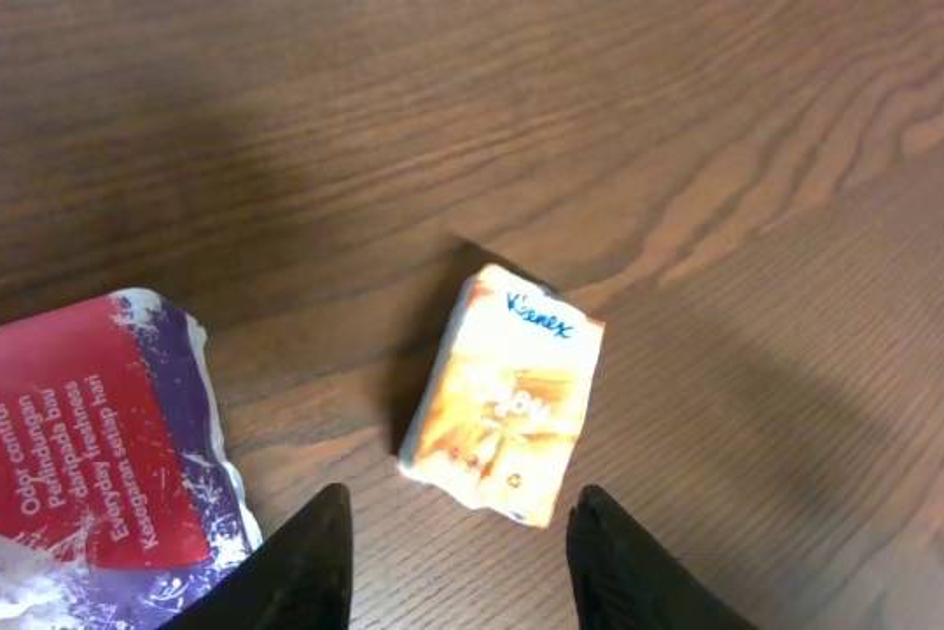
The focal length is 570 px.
1. I need the approach-axis distance from the fingertips to the orange printed packet. Report lengths in millimeters. A rough figure will do. Leave out the unit.
64
2. Lateral offset direction of the orange printed packet relative to the TCP: left or right?
right
